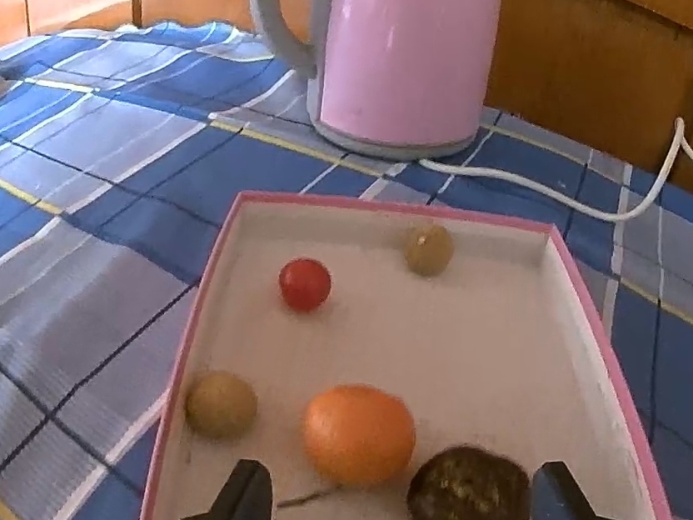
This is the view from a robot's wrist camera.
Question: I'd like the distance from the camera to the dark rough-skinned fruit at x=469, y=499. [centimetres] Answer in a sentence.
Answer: The camera is separated from the dark rough-skinned fruit at x=469, y=499 by 17.3 centimetres.

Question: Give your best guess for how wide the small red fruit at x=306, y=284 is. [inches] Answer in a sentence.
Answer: From the image, the width of the small red fruit at x=306, y=284 is estimated at 1.0 inches.

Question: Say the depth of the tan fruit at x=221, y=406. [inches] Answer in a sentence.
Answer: The camera is separated from the tan fruit at x=221, y=406 by 7.4 inches.

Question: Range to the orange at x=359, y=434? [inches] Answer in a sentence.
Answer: Seen from the camera, the orange at x=359, y=434 lies at a depth of 6.9 inches.

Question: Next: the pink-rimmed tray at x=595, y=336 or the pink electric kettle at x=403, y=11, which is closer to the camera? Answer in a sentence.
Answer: Weighing the pink-rimmed tray at x=595, y=336 against the pink electric kettle at x=403, y=11 for camera distance, the nearer is the pink-rimmed tray.

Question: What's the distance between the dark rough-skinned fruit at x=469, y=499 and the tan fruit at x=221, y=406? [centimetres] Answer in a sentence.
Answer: The tan fruit at x=221, y=406 lies at a distance from the dark rough-skinned fruit at x=469, y=499 of about 10.0 centimetres.

